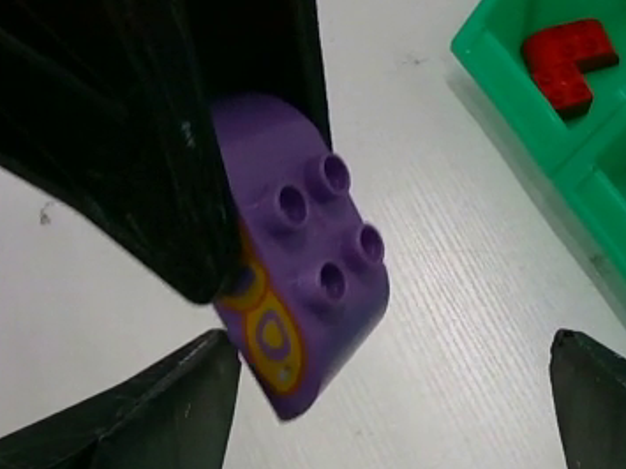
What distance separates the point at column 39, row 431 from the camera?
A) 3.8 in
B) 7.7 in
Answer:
A
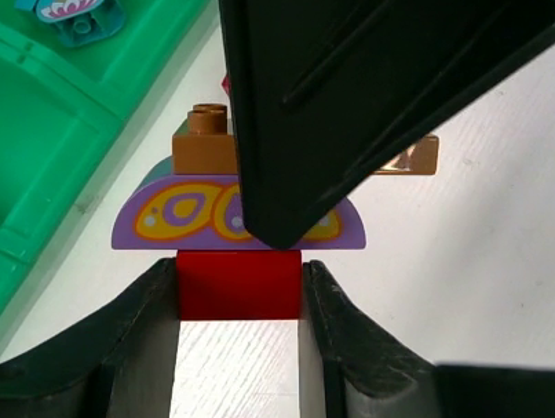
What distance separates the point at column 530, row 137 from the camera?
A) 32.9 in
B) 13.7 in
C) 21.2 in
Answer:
B
